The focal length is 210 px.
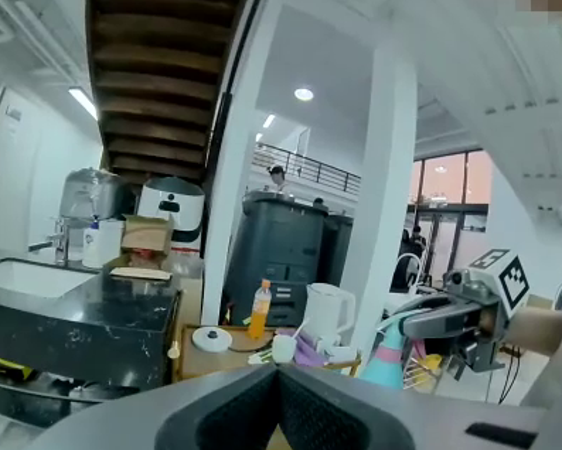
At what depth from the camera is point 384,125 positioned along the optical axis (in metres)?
1.253

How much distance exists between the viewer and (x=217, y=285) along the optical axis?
1.062 m

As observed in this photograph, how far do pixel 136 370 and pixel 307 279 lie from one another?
3.929 ft

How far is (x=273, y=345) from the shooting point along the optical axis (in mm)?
638

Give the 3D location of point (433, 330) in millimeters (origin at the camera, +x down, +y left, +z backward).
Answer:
(119, -186, -206)

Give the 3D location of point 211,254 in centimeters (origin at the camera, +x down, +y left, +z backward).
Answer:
(14.4, 35.6, -105.3)

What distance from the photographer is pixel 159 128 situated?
6.900 ft

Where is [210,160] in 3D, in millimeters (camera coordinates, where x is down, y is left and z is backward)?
(-873, 924, -2748)

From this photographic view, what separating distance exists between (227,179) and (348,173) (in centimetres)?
772.6

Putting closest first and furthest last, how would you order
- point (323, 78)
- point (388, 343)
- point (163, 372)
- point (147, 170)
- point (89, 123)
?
point (388, 343), point (163, 372), point (147, 170), point (89, 123), point (323, 78)

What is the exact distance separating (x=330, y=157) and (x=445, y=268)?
536.2cm

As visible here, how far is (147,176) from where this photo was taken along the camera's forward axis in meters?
2.465

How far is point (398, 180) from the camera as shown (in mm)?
1197

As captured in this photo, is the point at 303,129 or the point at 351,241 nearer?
the point at 351,241

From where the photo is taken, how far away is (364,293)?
114.0cm

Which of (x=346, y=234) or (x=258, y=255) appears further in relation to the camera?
(x=346, y=234)

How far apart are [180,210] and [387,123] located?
157.5 centimetres

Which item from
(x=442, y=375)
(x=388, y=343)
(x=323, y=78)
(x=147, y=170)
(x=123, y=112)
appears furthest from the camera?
(x=323, y=78)

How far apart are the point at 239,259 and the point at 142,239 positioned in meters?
0.690

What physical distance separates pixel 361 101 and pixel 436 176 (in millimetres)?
3613

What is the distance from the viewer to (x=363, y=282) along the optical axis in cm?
117.2

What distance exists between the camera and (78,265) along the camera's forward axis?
1.974 ft

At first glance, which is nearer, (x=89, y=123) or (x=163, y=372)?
(x=163, y=372)
